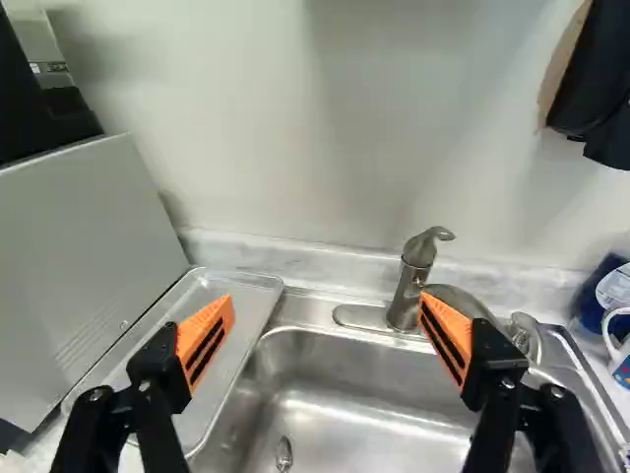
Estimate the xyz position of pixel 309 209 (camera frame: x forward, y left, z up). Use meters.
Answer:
(0.477, 0.031, 0.076)

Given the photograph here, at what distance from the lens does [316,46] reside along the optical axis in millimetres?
324

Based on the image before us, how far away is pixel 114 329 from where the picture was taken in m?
0.393

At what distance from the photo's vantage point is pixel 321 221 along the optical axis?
488 mm

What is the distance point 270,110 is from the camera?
38.5 centimetres

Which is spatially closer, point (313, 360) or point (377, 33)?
point (377, 33)

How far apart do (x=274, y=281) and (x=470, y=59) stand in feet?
1.630

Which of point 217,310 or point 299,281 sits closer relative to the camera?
point 217,310

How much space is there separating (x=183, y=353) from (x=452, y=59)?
1.404 feet

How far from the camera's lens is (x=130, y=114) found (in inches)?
17.11

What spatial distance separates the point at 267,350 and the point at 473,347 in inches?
15.96

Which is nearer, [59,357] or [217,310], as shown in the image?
[217,310]

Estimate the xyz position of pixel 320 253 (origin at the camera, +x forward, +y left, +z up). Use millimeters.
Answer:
(508, 10, -15)

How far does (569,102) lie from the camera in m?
0.280

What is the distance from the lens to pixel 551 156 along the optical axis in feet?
1.122

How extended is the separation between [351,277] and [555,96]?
42.6 centimetres

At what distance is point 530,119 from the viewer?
32.3 centimetres

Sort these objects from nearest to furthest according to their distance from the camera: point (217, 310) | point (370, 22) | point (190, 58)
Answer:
point (217, 310) → point (370, 22) → point (190, 58)

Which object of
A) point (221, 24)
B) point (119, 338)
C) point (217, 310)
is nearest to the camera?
point (217, 310)

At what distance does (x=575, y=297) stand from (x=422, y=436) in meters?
0.401

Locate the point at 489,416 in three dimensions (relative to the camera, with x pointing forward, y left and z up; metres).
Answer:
(0.091, -0.065, -0.067)

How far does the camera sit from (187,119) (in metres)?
0.420

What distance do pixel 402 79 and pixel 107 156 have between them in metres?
0.450
